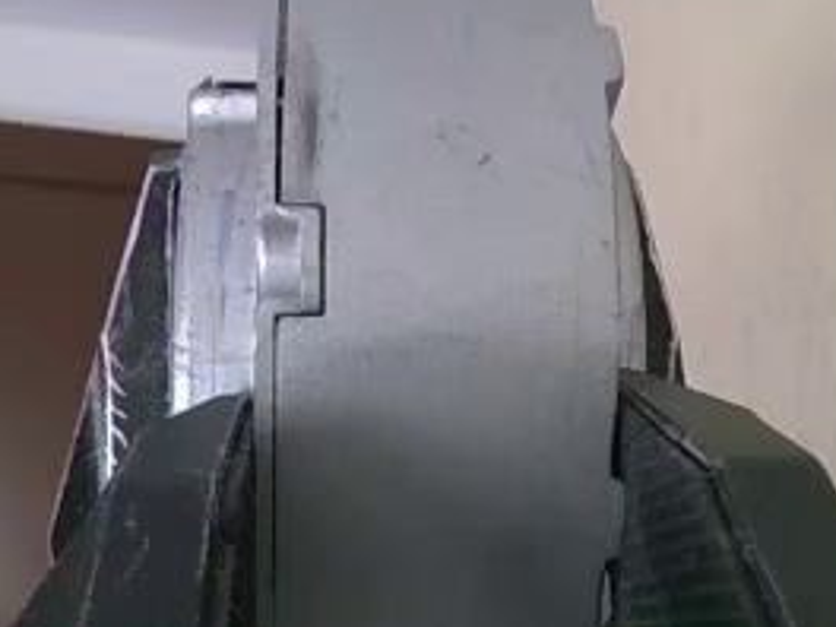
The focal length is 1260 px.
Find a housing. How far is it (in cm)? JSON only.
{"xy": [435, 384], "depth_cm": 9.0}
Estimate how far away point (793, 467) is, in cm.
7.7
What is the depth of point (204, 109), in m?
0.112
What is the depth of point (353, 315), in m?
0.089
